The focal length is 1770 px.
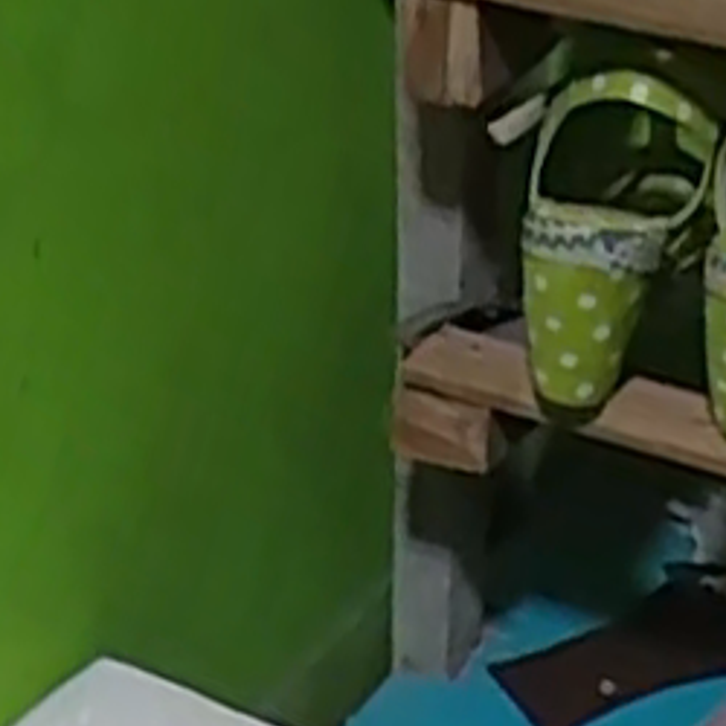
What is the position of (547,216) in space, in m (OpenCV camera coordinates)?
(0.075, -0.059, 0.717)

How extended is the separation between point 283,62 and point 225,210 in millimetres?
83

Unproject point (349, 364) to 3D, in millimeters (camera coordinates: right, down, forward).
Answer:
(-7, 1, 958)

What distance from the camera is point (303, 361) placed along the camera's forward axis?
939mm

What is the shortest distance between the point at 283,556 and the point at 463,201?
226 millimetres

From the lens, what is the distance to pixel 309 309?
91.7 centimetres

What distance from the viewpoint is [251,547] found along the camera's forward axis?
932 mm

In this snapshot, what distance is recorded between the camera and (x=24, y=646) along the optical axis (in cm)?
73.4

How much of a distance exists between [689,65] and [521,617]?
41.7cm

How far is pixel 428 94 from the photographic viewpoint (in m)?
0.752

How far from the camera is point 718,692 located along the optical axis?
957mm

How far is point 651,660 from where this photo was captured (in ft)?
3.279

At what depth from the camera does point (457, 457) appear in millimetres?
822

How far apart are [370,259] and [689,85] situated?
0.829 ft

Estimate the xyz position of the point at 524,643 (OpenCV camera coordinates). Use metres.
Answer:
(0.092, 0.160, 1.003)

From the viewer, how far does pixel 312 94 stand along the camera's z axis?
844 mm

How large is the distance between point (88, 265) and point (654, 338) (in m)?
0.273

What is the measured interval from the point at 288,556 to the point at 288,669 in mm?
63
